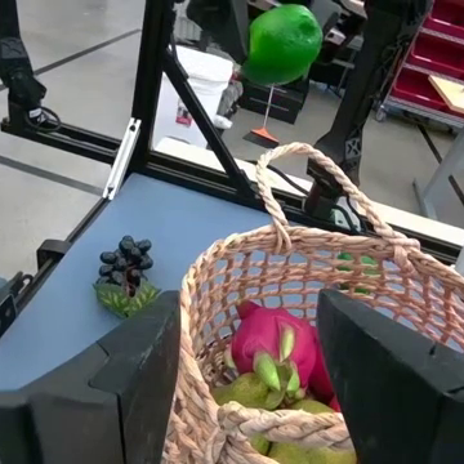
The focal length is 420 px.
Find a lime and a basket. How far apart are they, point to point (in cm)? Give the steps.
Lime: at (285, 31), depth ≈ 27.5 cm
Basket: at (271, 264), depth ≈ 43.8 cm
Difference in the image plane ≈ 16.7 cm
Depth difference = 43.8 − 27.5 = 16.3 cm
Distance = √(difference in the image plane² + depth difference²) = √(16.7² + 16.3²) = 23.3 cm
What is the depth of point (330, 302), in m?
0.097
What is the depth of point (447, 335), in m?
0.400
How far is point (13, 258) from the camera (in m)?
1.646
